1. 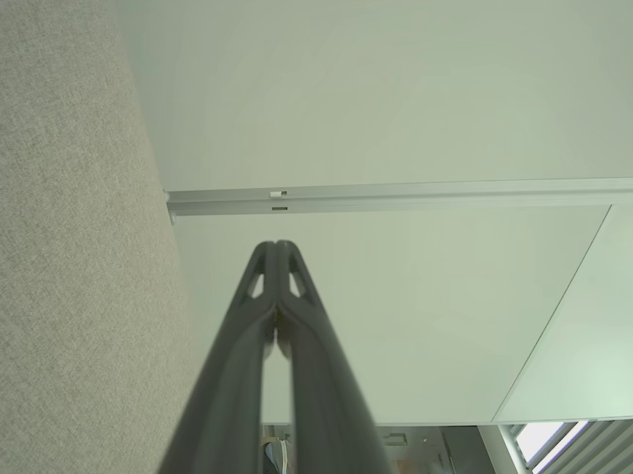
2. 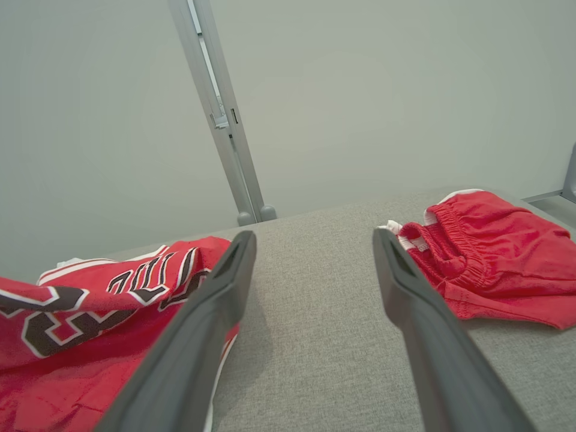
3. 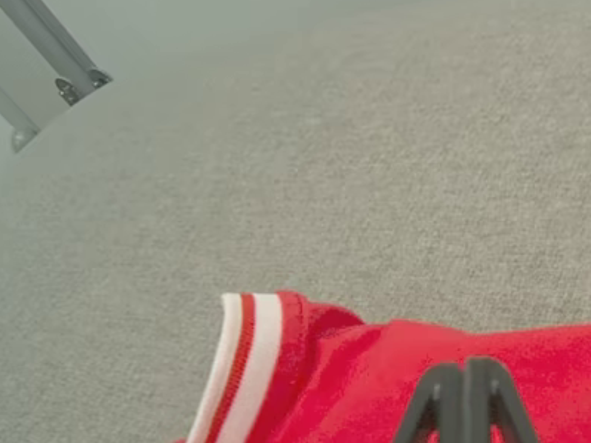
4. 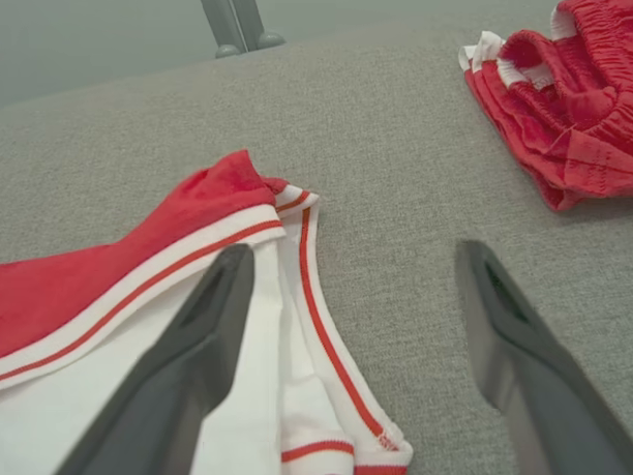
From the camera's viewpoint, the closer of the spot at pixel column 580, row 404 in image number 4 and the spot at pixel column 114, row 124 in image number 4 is the spot at pixel column 580, row 404 in image number 4.
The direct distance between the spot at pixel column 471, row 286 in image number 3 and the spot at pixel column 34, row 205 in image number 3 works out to 31 cm.
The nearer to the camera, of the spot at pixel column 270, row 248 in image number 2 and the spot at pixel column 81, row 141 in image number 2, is the spot at pixel column 270, row 248 in image number 2.
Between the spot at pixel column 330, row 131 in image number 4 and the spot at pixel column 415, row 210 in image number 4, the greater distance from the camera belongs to the spot at pixel column 330, row 131 in image number 4.
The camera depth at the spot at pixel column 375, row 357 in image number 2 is 22 cm.
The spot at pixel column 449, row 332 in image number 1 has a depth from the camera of 98 cm.
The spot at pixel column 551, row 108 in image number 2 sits 69 cm from the camera.
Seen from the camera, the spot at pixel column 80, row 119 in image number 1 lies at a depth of 22 cm.
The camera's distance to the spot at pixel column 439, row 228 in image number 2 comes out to 31 cm.
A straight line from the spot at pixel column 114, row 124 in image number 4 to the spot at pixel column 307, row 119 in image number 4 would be 14 cm long.
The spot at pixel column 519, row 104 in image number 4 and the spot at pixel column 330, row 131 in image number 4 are 11 cm apart.
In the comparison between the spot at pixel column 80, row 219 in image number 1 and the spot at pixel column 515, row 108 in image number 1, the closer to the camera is the spot at pixel column 80, row 219 in image number 1.
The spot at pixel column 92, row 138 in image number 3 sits 49 cm from the camera.
